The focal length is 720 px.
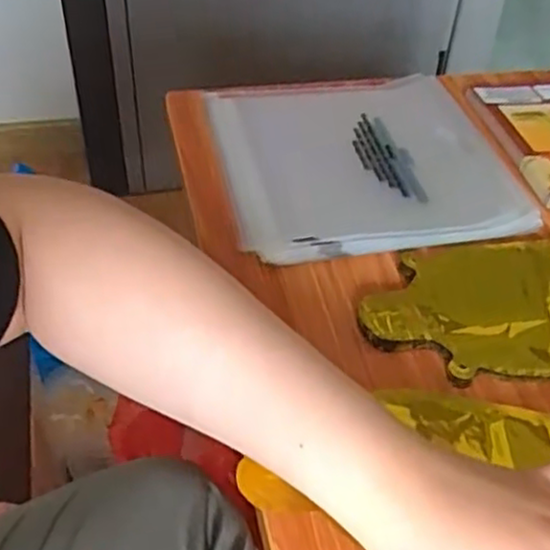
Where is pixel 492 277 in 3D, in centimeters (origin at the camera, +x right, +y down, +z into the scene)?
(14.2, 0.2, 46.3)

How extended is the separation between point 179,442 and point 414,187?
28.6cm

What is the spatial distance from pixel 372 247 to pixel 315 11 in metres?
1.344

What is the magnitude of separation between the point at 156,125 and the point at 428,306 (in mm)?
1456

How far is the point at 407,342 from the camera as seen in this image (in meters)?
0.422

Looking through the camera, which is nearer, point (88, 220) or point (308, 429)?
point (308, 429)

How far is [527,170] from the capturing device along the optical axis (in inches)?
21.63

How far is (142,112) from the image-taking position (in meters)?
1.767

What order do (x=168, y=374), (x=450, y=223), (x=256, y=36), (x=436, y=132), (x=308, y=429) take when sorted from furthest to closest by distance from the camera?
(x=256, y=36) > (x=436, y=132) > (x=450, y=223) > (x=168, y=374) > (x=308, y=429)

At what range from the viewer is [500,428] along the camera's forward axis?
1.260 feet

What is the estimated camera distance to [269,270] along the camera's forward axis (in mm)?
471

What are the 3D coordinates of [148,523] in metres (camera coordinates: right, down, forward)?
(-0.086, 0.169, 0.486)

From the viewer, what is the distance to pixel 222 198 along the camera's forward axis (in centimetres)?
56.7

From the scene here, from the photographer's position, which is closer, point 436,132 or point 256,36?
point 436,132

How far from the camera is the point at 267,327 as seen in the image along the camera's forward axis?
13.04 inches

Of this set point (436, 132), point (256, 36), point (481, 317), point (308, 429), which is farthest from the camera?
point (256, 36)

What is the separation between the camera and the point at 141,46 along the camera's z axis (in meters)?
1.697

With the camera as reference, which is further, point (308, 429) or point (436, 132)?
point (436, 132)

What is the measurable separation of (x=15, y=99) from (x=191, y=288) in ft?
5.104

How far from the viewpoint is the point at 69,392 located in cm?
109.6

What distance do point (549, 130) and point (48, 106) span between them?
141.5cm

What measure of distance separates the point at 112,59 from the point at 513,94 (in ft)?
4.178

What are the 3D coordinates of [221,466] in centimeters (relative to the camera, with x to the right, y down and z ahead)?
(-4.4, 16.0, 59.8)
